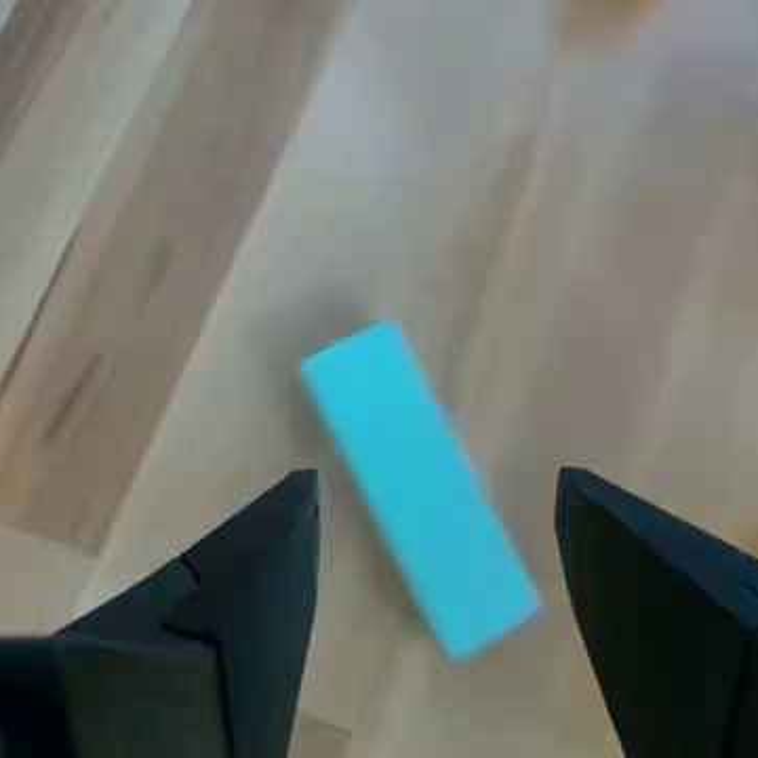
What is the separation between the fingertips and the teal bar?
[1] 464 millimeters
[2] 75 millimeters
[3] 137 millimeters
[4] 252 millimeters
-> 2
